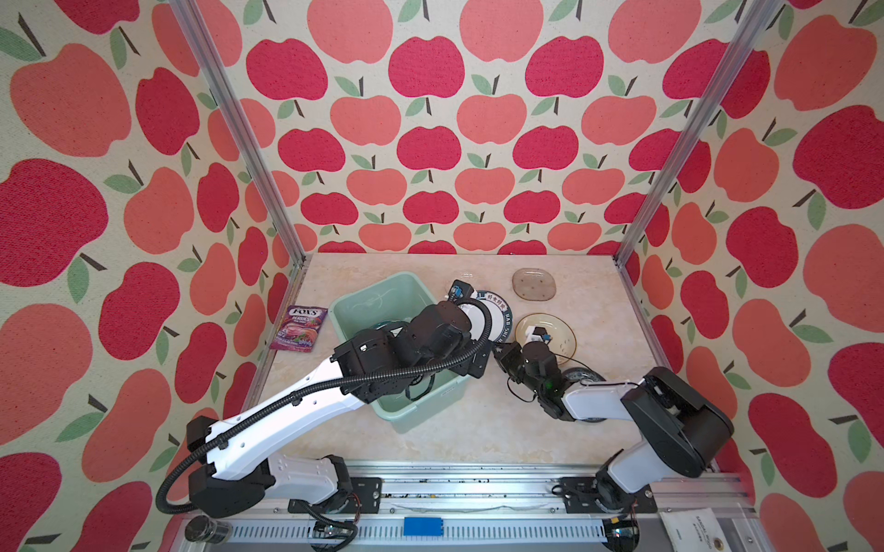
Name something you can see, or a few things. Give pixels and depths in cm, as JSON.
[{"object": "purple candy bag", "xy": [298, 330], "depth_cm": 100.3}, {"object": "smoky brown glass plate", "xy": [530, 284], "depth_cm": 115.7}, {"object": "black cylindrical knob", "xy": [200, 527], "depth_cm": 63.4}, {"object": "white paper sheet", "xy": [689, 530], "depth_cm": 70.0}]
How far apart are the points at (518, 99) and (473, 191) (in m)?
0.289
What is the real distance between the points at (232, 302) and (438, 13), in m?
0.865
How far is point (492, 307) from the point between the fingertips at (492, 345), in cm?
10.6
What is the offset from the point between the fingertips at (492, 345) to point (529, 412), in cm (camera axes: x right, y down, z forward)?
9.0, 16.8, -4.1
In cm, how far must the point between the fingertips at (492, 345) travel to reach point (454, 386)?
22.7
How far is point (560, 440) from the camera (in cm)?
83.5
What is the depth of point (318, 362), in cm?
96.7
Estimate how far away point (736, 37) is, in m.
0.753
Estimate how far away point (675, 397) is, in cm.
51.5
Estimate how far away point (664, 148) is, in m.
0.962
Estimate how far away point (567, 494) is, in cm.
75.1
